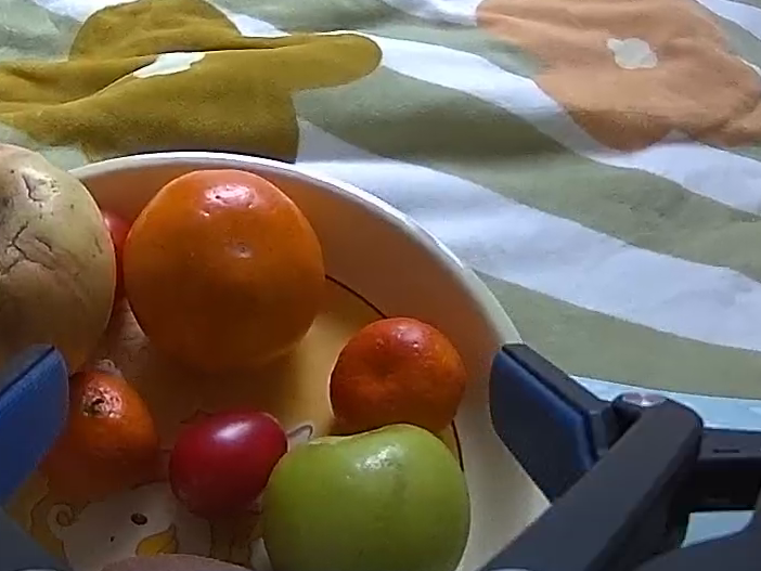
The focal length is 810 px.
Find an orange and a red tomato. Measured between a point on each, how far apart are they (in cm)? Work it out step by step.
Orange: at (222, 269), depth ≈ 22.0 cm
Red tomato: at (226, 463), depth ≈ 20.1 cm
Offset in the image plane ≈ 4.9 cm
Depth offset = 22.0 − 20.1 = 1.9 cm
Distance = √(offset in the image plane² + depth offset²) = √(4.9² + 1.9²) = 5.3 cm
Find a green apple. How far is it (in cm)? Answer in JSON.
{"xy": [363, 501], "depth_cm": 17.8}
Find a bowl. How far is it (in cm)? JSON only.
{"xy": [443, 264], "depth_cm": 24.6}
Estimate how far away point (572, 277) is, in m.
0.514
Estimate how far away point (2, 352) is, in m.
0.177
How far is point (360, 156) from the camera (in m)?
0.568
